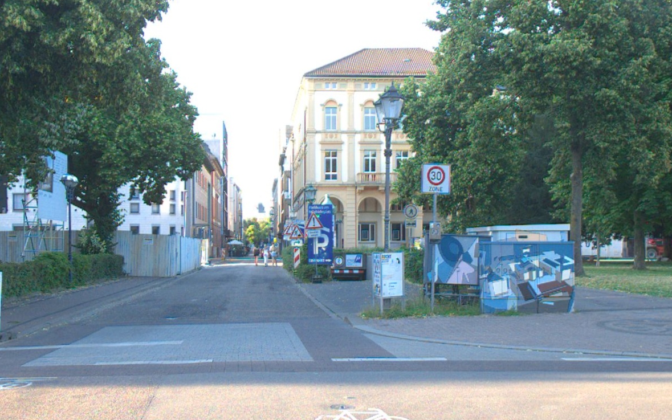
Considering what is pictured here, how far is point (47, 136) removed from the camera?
25.6 metres

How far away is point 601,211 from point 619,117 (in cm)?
1139

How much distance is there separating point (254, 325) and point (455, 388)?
8.29 meters

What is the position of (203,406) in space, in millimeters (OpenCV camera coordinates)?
(-1150, 1621, 7876)

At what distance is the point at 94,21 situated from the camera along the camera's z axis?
15885mm

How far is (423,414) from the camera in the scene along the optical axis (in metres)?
7.47

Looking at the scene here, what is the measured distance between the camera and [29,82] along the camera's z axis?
18431mm

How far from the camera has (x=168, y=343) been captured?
43.8 ft

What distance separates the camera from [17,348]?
1344 centimetres

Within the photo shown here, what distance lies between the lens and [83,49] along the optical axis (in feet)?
54.2

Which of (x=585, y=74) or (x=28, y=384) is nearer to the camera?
(x=28, y=384)

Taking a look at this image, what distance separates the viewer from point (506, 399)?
8.22m

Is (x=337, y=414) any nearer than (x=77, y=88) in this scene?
Yes

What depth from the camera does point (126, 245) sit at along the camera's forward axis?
4481cm

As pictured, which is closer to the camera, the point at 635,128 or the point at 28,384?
the point at 28,384

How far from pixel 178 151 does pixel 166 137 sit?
0.83 metres

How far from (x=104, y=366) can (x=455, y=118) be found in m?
43.7

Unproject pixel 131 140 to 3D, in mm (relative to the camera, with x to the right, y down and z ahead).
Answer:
(-8809, -2852, 39299)

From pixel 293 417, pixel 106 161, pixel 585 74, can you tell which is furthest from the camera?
pixel 106 161

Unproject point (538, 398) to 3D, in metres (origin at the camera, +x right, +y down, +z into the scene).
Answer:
(1.81, 1.61, 8.30)

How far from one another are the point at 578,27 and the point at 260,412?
2407 cm

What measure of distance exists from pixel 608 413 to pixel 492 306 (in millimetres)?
11025

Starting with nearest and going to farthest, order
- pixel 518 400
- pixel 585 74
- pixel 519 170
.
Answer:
pixel 518 400
pixel 585 74
pixel 519 170
